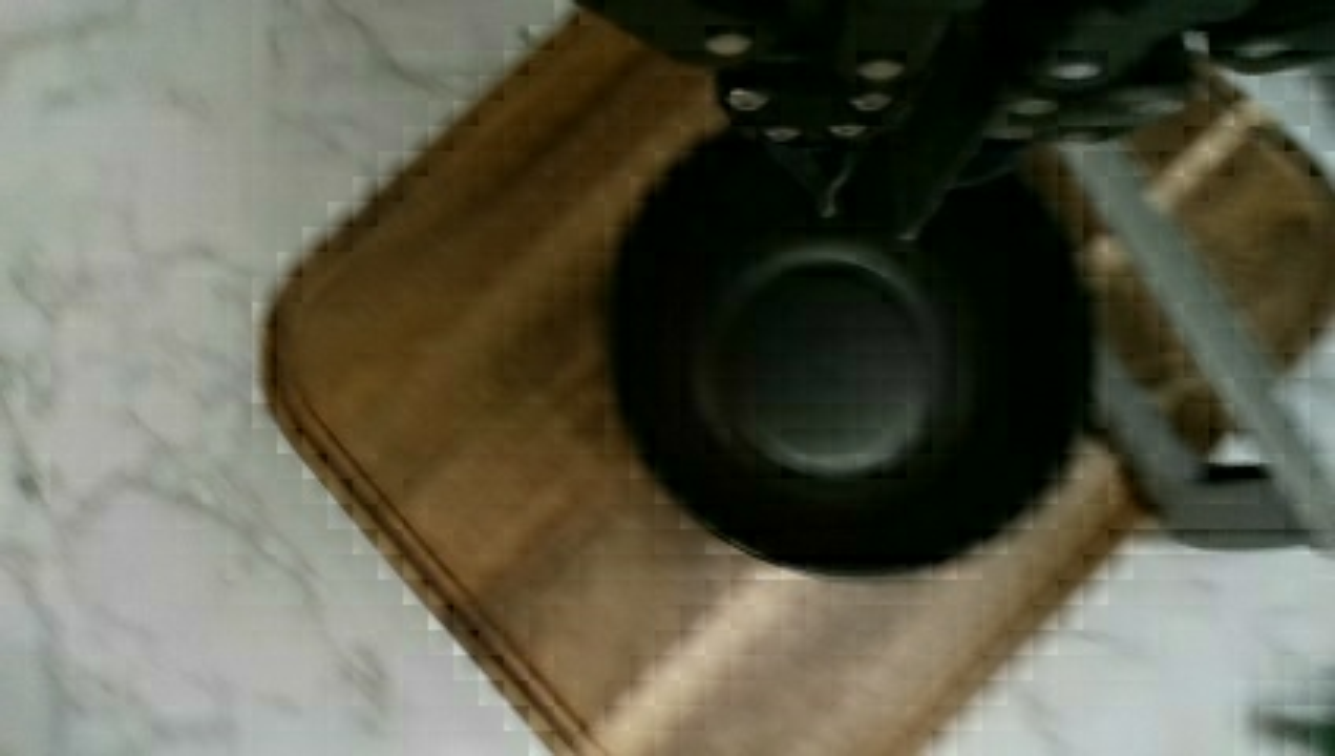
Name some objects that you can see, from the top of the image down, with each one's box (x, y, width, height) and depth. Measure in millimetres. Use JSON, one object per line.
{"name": "wooden cutting board", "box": [268, 16, 1067, 740], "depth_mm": 404}
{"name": "black bowl", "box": [608, 135, 485, 438], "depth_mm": 390}

